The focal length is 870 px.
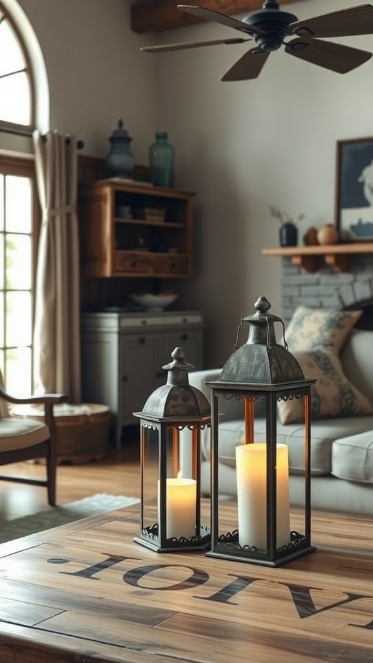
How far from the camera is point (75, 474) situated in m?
5.15

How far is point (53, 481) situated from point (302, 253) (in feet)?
8.11

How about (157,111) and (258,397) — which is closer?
(258,397)

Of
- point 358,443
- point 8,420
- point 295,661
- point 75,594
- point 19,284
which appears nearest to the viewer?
point 295,661

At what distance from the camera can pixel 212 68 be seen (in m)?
6.56

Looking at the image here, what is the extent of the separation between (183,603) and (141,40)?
5.88 meters

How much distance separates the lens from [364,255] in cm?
589

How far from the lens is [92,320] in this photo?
5.99 meters

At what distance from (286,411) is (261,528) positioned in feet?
6.58

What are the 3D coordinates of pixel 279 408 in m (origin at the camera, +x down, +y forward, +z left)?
(0.34, 3.81, -0.41)

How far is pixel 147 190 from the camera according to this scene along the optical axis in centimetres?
621

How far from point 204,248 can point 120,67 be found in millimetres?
1495

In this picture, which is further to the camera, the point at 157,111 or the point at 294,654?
the point at 157,111

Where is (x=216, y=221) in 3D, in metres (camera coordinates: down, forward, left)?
(-0.84, 6.64, -0.23)

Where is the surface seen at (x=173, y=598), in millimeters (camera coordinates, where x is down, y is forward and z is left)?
(468, 1524, 23)

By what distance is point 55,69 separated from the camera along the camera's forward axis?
19.3 ft

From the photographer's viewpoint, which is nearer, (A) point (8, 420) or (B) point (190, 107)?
(A) point (8, 420)

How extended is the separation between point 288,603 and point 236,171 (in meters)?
5.29

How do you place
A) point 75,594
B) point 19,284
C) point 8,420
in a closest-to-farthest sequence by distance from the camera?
1. point 75,594
2. point 8,420
3. point 19,284

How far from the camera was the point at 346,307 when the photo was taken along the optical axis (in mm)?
5984

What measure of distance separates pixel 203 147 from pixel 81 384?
205cm

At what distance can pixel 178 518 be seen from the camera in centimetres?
185

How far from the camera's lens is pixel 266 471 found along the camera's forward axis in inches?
68.2
